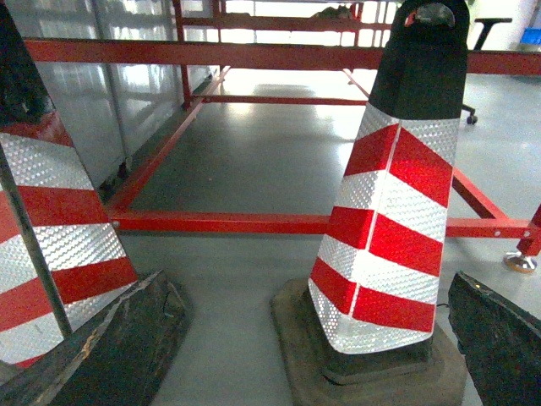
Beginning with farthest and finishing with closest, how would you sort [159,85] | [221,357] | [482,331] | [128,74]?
1. [159,85]
2. [128,74]
3. [221,357]
4. [482,331]

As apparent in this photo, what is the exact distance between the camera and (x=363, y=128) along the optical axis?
52.9 centimetres

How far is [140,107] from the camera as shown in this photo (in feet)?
4.606

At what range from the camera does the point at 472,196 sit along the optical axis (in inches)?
40.70

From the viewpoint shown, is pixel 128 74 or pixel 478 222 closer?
pixel 478 222

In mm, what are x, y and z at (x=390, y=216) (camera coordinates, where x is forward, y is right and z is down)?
(500, 164, 9)

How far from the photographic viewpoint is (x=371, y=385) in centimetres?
62.7

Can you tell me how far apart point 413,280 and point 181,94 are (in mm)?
1817

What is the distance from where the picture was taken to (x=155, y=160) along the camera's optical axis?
1.190 m

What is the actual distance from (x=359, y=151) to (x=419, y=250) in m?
0.183

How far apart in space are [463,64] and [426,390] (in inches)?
21.62

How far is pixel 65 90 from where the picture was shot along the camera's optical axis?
0.906 m

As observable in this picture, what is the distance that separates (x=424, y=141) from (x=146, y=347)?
1.511 feet

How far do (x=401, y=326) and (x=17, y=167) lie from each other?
2.049 ft

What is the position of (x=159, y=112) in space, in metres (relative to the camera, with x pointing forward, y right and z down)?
(1.623, -0.565, -0.471)

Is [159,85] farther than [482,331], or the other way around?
[159,85]

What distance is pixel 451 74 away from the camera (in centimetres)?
43.7

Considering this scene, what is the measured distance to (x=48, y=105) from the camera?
1.518 feet

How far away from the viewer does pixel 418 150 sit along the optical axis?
0.466 m

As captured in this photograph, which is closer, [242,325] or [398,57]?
[398,57]

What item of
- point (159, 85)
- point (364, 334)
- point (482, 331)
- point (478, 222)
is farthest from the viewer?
point (159, 85)

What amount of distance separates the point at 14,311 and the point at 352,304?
50.7 centimetres

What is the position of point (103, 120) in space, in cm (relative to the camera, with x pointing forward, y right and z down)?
(109.9, -56.3, -29.3)
